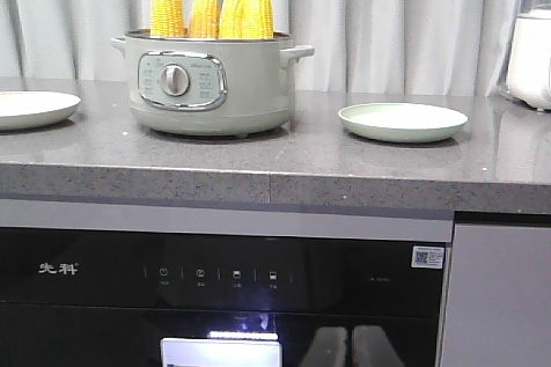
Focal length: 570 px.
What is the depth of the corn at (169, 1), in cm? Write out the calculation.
Actual size ≈ 4.1 cm
Endpoints: (152, 1), (181, 1)
Size in pixels = 181 - 152 = 29 px
Depth = focal length × actual size / size in pixels = 570 × 4.1 / 29 = 80.6 cm
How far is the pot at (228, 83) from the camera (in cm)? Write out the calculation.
Actual size ≈ 22.9 cm
Endpoints: (128, 82), (293, 85)
Size in pixels = √((293 - 128)² + (85 - 82)²) = 165 px
Depth = focal length × actual size / size in pixels = 570 × 22.9 / 165 = 79.1 cm
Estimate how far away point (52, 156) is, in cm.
72.0
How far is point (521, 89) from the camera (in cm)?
113.2
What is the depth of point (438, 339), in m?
0.783
